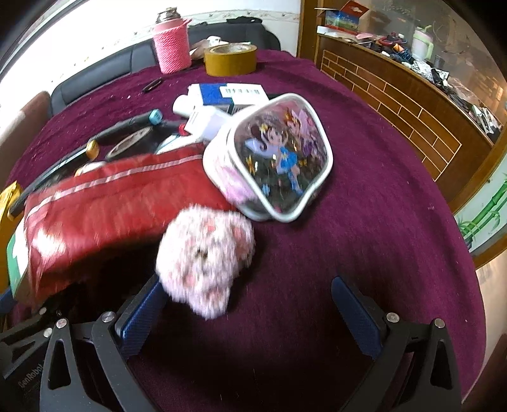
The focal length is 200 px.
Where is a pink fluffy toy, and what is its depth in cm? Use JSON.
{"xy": [206, 260], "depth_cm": 9.2}
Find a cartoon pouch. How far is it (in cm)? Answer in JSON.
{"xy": [279, 158], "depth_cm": 11.7}
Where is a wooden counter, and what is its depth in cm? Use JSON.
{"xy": [396, 95], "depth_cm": 49.9}
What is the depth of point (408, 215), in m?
0.137
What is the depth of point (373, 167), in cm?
16.6
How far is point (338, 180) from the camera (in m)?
0.156
